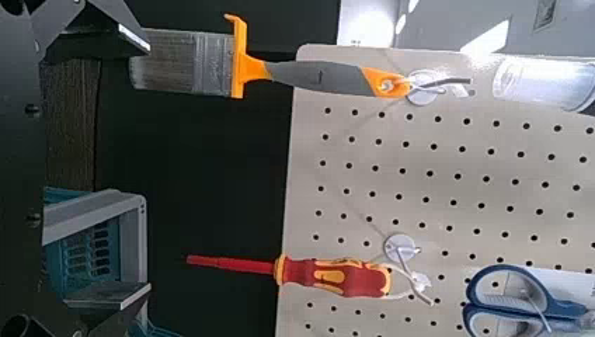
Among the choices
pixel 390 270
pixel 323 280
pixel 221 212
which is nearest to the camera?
pixel 323 280

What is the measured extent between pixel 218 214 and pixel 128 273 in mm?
133

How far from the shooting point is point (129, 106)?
382 mm

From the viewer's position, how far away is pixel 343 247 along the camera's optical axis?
353mm

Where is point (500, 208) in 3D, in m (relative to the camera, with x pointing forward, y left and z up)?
(0.322, -0.214, -0.039)

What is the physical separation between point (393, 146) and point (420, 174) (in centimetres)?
4.2

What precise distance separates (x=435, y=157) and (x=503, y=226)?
0.104 meters

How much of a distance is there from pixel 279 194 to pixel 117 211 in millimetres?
183

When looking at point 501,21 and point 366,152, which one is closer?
point 366,152

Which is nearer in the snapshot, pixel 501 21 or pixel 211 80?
pixel 211 80

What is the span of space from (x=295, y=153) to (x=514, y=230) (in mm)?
250

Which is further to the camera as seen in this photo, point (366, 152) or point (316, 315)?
point (316, 315)

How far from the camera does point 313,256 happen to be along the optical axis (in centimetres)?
35.9

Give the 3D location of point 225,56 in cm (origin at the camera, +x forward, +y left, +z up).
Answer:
(24.8, 6.0, 9.4)

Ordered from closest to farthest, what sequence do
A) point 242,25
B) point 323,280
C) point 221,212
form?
point 242,25
point 323,280
point 221,212

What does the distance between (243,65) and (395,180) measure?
0.198 meters

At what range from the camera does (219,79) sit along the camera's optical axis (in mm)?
252

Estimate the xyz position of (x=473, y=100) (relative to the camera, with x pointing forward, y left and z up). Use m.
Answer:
(0.311, -0.179, 0.074)

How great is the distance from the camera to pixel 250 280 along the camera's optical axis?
0.396 meters

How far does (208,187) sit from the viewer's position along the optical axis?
15.07 inches

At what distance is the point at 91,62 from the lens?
1.243ft

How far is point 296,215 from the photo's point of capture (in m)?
0.355

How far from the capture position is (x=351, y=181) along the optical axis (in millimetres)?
341
